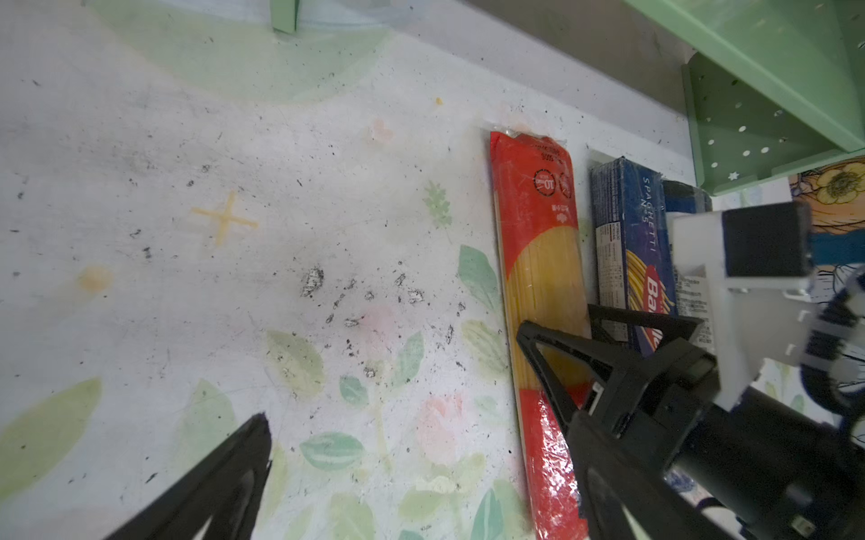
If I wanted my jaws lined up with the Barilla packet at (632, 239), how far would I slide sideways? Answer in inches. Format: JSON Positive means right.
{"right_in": 7.3}
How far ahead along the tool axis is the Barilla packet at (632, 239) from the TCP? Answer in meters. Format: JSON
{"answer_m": 0.185}
